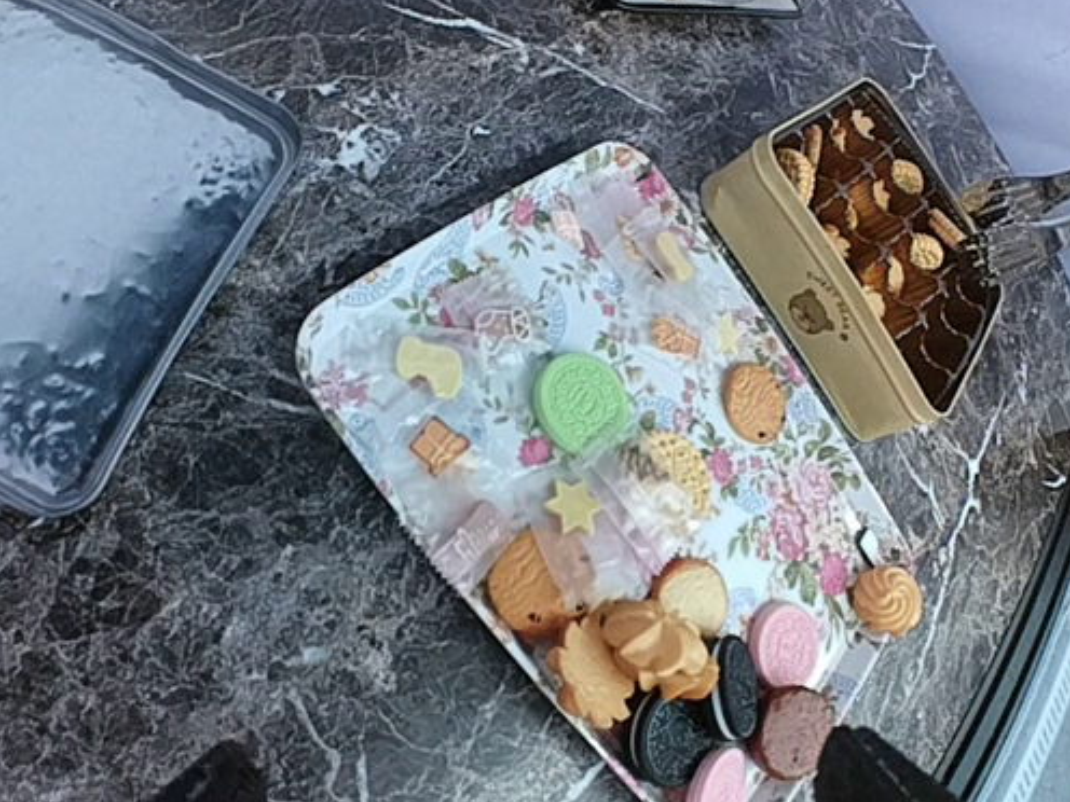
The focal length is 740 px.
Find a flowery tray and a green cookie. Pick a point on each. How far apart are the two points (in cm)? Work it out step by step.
Flowery tray: at (564, 236), depth ≈ 33.5 cm
Green cookie: at (579, 393), depth ≈ 30.6 cm
Gap across the image ≈ 7.2 cm
Depth gap = 33.5 - 30.6 = 2.9 cm
Straight-line distance = √(gap across the image² + depth gap²) = √(7.2² + 2.9²) = 7.8 cm
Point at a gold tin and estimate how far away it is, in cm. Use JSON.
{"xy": [896, 371], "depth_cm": 35.5}
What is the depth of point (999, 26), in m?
0.67
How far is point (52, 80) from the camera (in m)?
0.24
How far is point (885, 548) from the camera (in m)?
0.38
